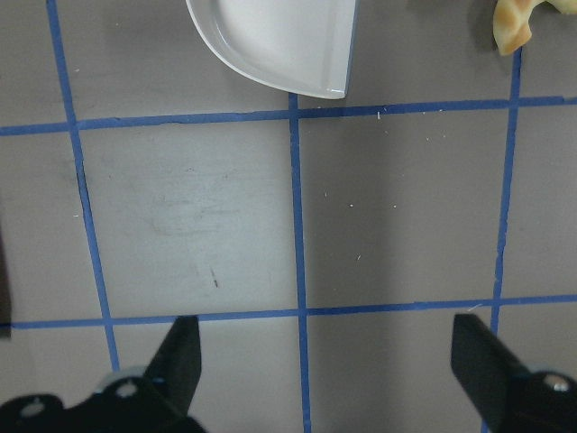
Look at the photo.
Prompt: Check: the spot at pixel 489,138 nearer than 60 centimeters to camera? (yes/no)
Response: Yes

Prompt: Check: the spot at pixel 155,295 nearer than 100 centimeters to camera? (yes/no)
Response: Yes

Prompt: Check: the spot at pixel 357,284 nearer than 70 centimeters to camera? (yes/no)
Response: Yes

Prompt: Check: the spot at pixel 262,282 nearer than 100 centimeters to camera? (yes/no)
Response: Yes

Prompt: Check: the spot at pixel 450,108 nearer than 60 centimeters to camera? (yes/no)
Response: Yes

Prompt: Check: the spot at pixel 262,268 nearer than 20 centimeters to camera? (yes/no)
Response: No

